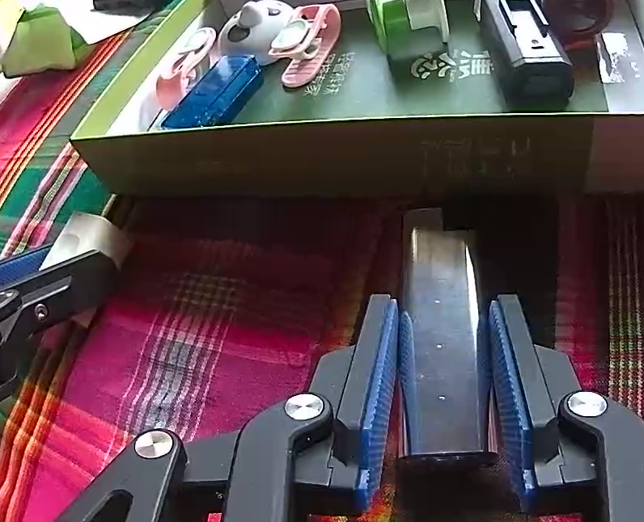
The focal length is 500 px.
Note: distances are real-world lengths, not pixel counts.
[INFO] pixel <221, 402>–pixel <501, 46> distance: 16.0 centimeters
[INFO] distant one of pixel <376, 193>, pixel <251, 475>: pixel <376, 193>
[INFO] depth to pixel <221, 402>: 14.8 centimeters
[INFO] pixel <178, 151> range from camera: 17.6 centimeters
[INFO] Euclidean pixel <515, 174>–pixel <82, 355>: 17.1 centimeters
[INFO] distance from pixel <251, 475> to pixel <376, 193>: 11.5 centimeters
